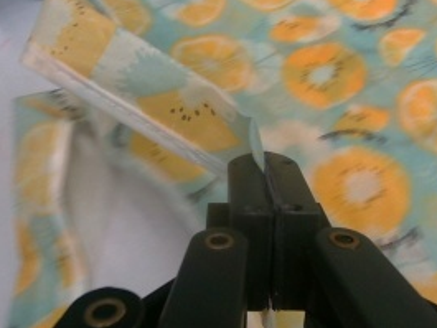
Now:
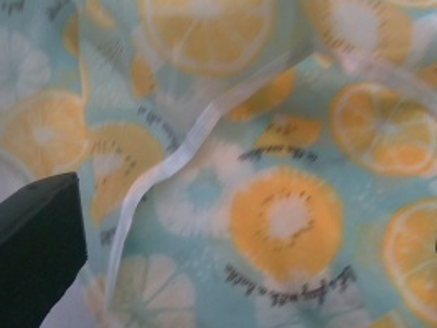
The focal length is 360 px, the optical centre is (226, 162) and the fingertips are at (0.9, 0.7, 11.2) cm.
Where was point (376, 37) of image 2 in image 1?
out of view
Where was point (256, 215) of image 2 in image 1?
[335, 183]
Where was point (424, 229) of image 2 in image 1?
out of view
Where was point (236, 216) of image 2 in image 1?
[319, 183]
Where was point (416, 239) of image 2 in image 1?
out of view
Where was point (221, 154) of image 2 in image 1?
[304, 134]
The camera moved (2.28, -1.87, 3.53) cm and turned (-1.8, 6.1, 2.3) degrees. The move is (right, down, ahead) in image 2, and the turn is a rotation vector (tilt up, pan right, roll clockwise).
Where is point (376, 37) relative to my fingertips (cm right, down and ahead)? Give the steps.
Same point in image 1: out of view, so can't triangulate
Estimated depth ≈ 18.4 cm
Right of the camera = (x − centre x) × depth ÷ focal length = (376 − 226) × 18.4 ÷ 360 = 7.7 cm
Down from the camera = (y − centre y) × depth ÷ focal length = (37 − 162) × 18.4 ÷ 360 = -6.4 cm
From the fingertips = (right, down, depth) − fingertips = (7.7, -6.4, 18.4) − (0.9, 0.7, 11.2) = (6.8, -7.1, 7.2) cm
Would the fingertips close on that exact spot? no
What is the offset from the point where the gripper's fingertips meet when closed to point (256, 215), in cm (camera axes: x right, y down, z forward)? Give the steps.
Same point in image 1: (335, 183)
Lens distortion: small
With the camera's turn undone = (335, 183) rotated by (1.8, -6.1, -2.3) degrees = (295, 168)
Disparity in y = 168 − 215 = -47 px
Pixels from centre = 168 − 162 = 6 px
Depth = (focal length × move down − pixels from centre × move ahead) ÷ disparity = (360 × (-1.87) − 6 × 3.53) ÷ (-47) = (-673.2 − 21.18) ÷ (-47) = -694.38 ÷ (-47) = 14.8 cm
Right of the camera = (x − centre x) × depth ÷ focal length = (256 − 226) × 14.8 ÷ 360 = 1.2 cm
Down from the camera = (y − centre y) × depth ÷ focal length = (215 − 162) × 14.8 ÷ 360 = 2.2 cm
From the fingertips = (right, down, depth) − fingertips = (1.2, 2.2, 14.8) − (0.9, 0.7, 11.2) = (0.3, 1.5, 3.6) cm
Would the fingertips close on that exact spot? no
